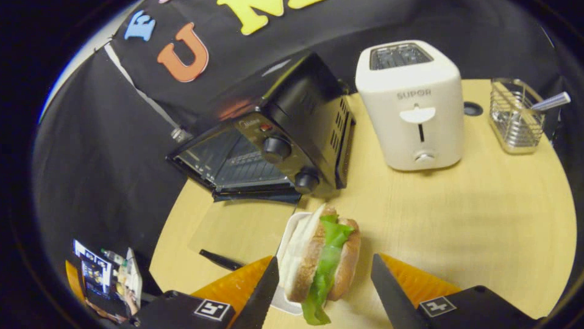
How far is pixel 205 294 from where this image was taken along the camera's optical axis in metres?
0.074

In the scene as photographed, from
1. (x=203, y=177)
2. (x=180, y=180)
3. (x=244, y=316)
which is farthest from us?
(x=180, y=180)

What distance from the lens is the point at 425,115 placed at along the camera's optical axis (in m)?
0.160

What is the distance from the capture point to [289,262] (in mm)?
130

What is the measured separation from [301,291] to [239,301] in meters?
0.053

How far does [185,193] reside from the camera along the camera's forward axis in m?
0.766

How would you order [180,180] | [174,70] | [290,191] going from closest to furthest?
[290,191] < [174,70] < [180,180]

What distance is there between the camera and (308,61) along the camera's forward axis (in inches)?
10.21

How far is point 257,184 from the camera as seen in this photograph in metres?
0.339

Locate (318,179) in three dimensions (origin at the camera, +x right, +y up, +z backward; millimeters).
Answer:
(32, -20, -233)

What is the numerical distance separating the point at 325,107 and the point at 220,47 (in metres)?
0.635

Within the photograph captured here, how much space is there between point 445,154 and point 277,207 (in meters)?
0.275

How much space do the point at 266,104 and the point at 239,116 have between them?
0.103ft

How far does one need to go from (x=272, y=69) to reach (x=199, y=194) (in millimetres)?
536

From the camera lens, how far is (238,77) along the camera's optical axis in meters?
0.703

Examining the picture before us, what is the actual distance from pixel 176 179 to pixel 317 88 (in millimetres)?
1114

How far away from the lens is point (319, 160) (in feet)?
0.745

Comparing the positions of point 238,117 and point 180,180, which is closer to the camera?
point 238,117

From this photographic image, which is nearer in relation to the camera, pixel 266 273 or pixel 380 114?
pixel 266 273

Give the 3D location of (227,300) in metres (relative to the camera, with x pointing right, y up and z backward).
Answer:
(-0.036, -0.075, -0.071)

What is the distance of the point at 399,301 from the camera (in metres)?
0.059

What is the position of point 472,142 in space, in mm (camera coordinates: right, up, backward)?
(301, 54, -223)

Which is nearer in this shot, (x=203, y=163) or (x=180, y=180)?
(x=203, y=163)
